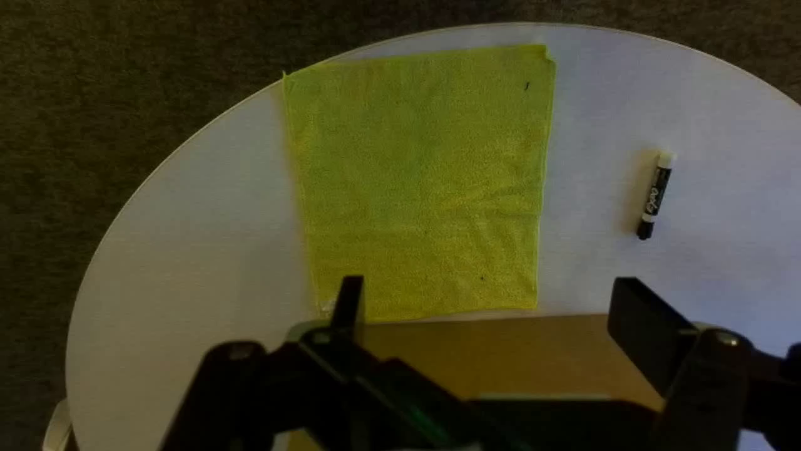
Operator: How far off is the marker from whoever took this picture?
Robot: Close to 58.4 centimetres.
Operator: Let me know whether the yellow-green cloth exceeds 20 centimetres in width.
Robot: yep
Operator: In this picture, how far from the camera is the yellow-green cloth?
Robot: Roughly 56.1 centimetres from the viewpoint.
